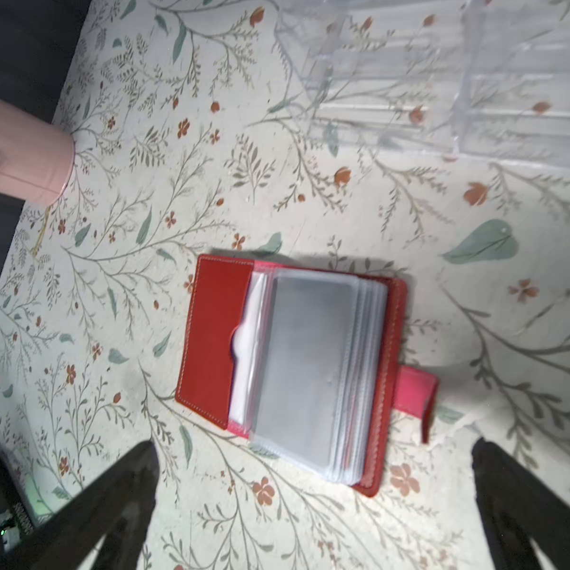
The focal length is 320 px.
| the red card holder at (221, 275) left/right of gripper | left |
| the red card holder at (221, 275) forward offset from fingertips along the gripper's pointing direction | 140 mm |
